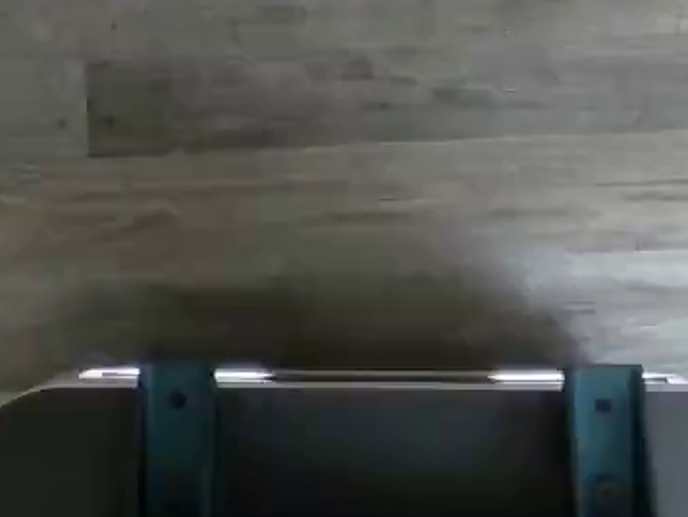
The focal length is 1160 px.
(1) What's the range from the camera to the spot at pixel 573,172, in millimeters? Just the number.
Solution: 985
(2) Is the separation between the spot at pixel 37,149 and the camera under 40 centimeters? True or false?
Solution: False
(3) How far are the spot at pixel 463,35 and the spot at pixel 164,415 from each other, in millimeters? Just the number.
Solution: 482
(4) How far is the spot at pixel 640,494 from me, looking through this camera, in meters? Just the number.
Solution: 0.631
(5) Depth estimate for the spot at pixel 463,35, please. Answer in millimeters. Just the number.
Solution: 982
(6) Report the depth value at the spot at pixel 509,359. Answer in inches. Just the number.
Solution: 39.0
